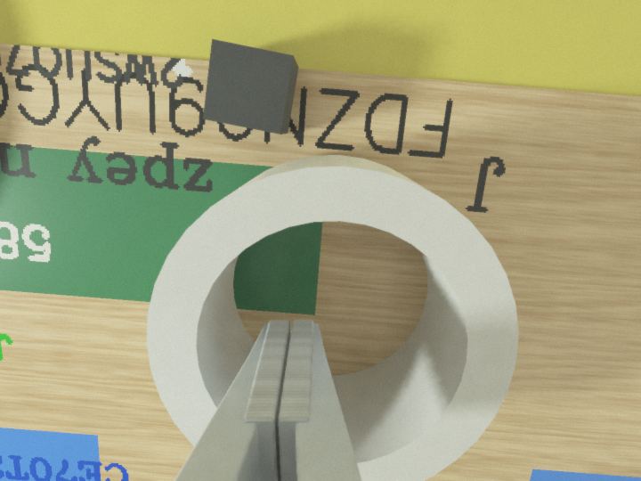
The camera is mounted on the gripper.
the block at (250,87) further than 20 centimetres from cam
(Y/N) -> N
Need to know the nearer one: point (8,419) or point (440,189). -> point (440,189)
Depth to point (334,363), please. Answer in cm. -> 17.3
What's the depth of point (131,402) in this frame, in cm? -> 17.9
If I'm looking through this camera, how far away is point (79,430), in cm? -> 18.3
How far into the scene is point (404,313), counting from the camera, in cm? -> 16.6
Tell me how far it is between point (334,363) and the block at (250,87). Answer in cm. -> 11.1
